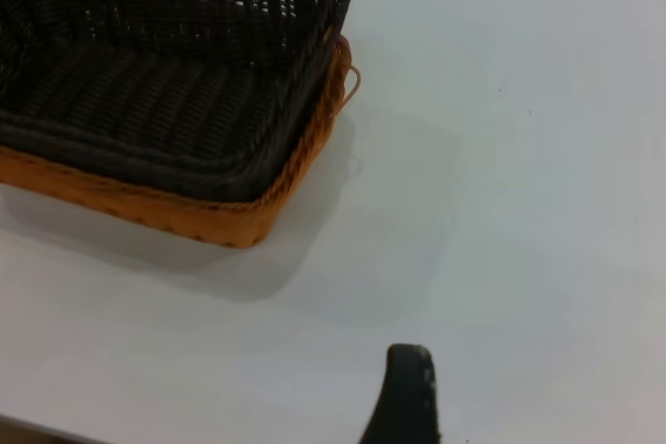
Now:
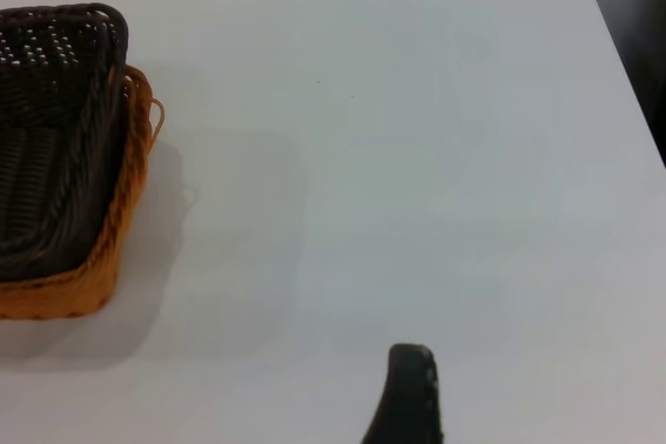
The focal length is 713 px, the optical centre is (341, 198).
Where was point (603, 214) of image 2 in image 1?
out of view
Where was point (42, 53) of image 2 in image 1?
[266, 0]
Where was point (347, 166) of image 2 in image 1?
[513, 178]
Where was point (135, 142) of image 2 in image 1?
[327, 103]
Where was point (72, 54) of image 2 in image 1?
[292, 8]
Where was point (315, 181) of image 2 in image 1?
[478, 185]
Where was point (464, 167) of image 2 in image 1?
[635, 212]
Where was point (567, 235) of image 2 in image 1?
out of view
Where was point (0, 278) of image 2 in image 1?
[185, 192]
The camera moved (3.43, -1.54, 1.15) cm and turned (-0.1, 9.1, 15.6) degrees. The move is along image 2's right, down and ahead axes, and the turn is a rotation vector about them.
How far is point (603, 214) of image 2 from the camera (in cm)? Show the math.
In image 1: out of view, so can't triangulate
Depth by eye ≈ 57.1 cm
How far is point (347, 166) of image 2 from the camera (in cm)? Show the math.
In image 1: (513, 178)
Lens distortion: small
Without the rotation = (513, 178) rotated by (0.1, -9.1, -15.6) degrees = (387, 148)
Parallax in x = 387 - 347 = 40 px
Pixels from centre = 387 - 341 = 46 px
Depth = (focal length · move right - pixels from centre · move ahead) / parallax = (713 · 3.43 - 46 · 1.15) / 40 = (2445.59 - 52.9) / 40 = 2392.69 / 40 = 59.8 cm
